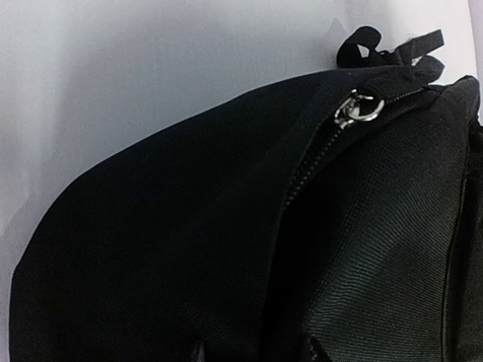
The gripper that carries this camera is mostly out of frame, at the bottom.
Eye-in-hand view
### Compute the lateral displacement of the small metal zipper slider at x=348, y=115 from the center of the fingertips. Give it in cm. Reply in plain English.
Seen from the wrist camera, the small metal zipper slider at x=348, y=115 is offset from the fingertips by 2.8 cm right.

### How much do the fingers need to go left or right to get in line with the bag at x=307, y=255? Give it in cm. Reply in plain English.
Taken left-right from the claw, the bag at x=307, y=255 is located 1.4 cm right.

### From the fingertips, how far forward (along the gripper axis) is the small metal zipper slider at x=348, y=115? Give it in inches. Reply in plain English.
The forward distance from the fingertips along the gripper's pointing direction to the small metal zipper slider at x=348, y=115 is 1.5 in.

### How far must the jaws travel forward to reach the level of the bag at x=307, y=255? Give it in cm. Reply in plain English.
In the pointing direction, the distance still to close between the jaws and the bag at x=307, y=255 is 1.3 cm.

